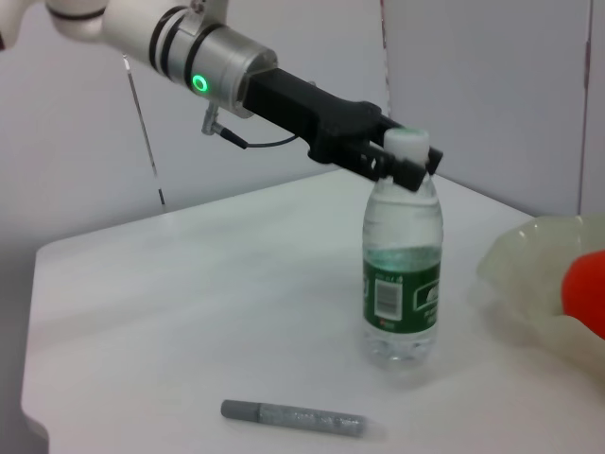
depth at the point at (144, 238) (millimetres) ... 816
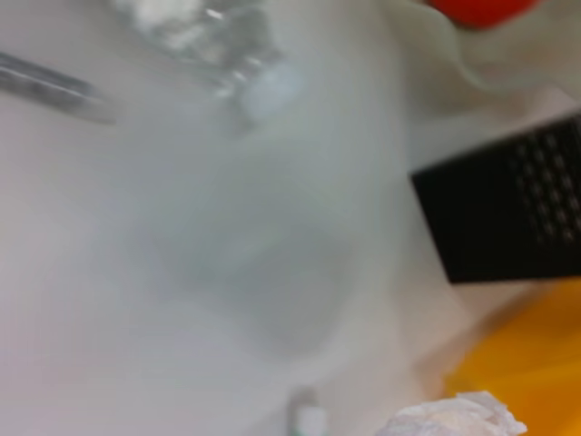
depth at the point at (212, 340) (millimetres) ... 259
